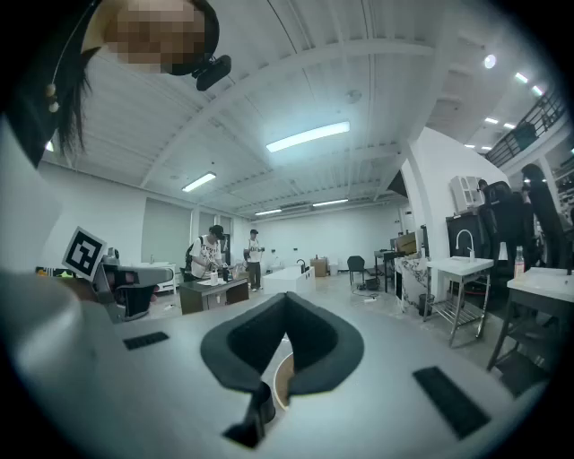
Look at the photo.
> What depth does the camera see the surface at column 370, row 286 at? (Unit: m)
Approx. 2.553 m
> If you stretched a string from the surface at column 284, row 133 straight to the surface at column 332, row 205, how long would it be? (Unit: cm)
Approx. 340.8 cm
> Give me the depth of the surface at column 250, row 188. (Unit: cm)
Approx. 367.1 cm
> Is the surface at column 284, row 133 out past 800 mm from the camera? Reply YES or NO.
YES
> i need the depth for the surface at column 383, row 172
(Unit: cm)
Approx. 283.8 cm
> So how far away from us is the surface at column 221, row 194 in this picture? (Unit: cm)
Approx. 346.8 cm
